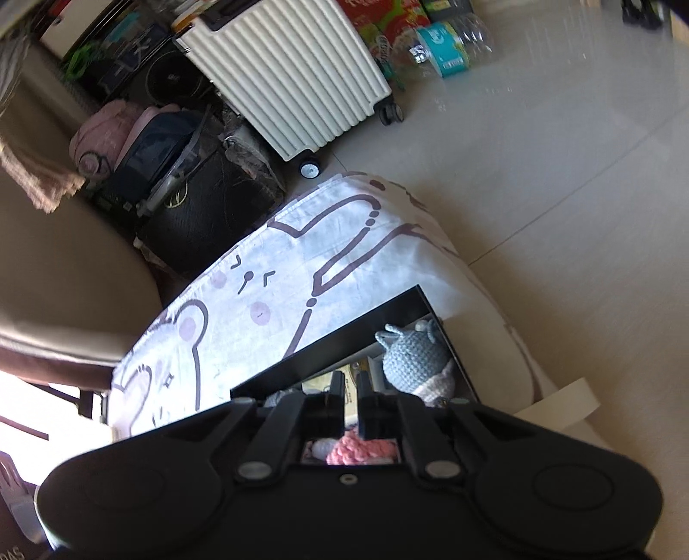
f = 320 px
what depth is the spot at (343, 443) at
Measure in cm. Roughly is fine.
About 23 cm from the camera.
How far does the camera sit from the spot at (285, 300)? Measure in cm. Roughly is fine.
The depth is 40 cm.
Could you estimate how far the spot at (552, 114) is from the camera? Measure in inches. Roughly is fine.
Looks like 21 in.
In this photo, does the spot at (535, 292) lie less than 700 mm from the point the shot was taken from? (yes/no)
yes
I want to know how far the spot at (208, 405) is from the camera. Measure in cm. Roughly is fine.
Around 38 cm.
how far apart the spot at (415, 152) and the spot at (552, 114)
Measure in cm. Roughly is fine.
35 cm
